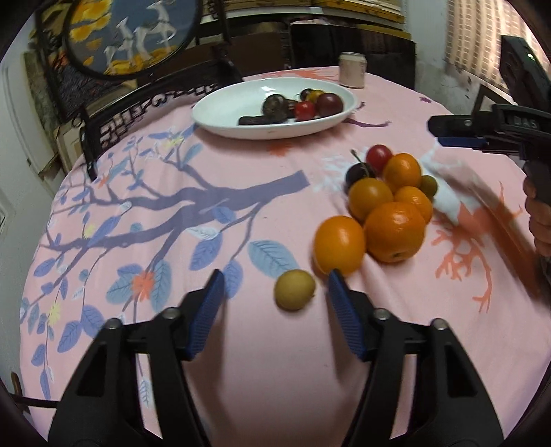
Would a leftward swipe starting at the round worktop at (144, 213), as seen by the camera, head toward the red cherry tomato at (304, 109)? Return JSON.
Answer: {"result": "no"}
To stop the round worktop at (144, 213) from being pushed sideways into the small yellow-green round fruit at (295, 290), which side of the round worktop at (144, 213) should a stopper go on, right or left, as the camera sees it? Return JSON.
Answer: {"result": "right"}
